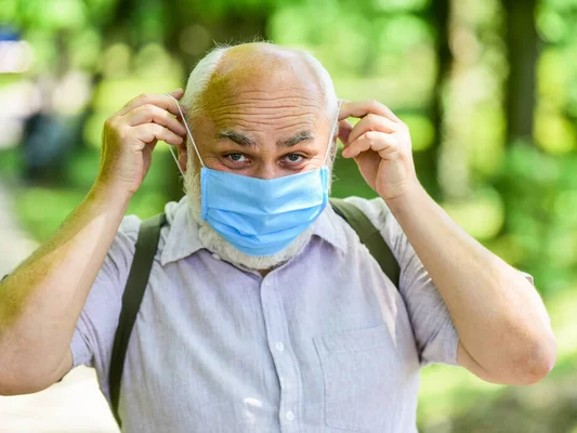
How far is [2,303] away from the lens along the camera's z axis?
2.28 meters

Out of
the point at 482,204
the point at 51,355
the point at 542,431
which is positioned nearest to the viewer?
the point at 51,355

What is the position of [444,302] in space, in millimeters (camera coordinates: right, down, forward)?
(456, 252, 2470)

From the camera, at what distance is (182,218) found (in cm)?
266

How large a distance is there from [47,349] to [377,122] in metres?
1.14

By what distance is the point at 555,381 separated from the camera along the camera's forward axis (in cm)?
515

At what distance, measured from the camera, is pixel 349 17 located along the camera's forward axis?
10855 mm

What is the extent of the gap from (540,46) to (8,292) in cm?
877

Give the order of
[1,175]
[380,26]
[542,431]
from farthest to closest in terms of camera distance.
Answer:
[1,175] > [380,26] > [542,431]

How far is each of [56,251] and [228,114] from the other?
63 centimetres

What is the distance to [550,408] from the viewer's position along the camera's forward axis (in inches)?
194

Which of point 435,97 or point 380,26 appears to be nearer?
point 380,26

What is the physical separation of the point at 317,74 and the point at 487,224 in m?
9.58

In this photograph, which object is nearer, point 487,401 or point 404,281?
point 404,281

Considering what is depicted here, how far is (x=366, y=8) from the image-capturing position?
11.0 metres

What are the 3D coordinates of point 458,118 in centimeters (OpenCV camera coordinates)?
(268, -155, 1333)

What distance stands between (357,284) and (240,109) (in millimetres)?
623

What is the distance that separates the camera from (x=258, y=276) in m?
2.53

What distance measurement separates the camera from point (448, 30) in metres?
12.3

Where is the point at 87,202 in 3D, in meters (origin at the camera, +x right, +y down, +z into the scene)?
(-0.57, -0.04, 2.40)

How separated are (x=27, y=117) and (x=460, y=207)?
900 cm

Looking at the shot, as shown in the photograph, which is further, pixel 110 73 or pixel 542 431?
pixel 110 73

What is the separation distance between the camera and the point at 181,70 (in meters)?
8.08
